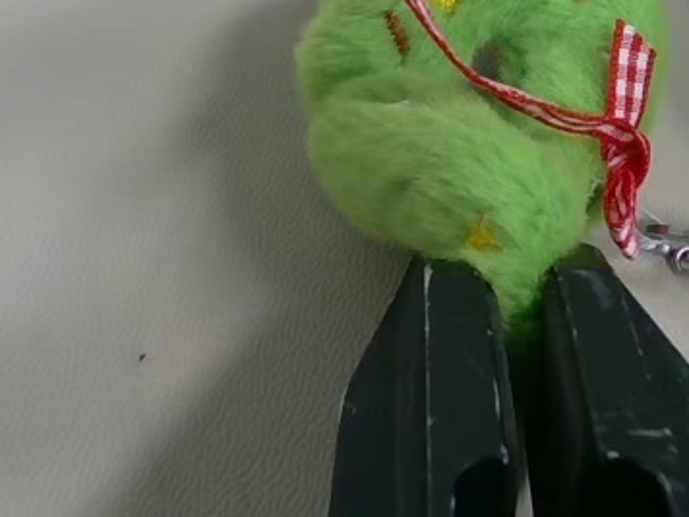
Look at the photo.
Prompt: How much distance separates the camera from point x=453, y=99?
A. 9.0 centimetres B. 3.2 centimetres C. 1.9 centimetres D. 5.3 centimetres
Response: A

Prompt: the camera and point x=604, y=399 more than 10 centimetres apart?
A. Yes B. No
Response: B

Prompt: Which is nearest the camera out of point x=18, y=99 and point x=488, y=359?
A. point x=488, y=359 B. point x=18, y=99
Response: A

